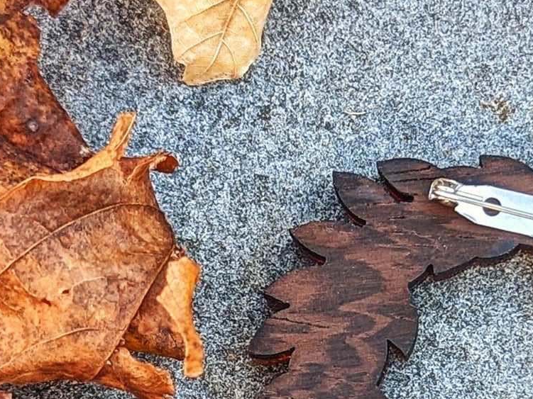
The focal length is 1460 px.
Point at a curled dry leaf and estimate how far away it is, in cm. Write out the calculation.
Location: (80, 276)
Edge pixels: (65, 378), (121, 117)
Size in pixels = sqrt((121 - 65)**2 + (378 - 117)**2) = 267 px
Real size ~ 3.2 cm
Depth = focal length * real size / size in pixels = 1460 * 3.2 / 267 = 17.5 cm
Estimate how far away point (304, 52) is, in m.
0.209
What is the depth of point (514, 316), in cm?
20.6
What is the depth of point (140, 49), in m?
0.206
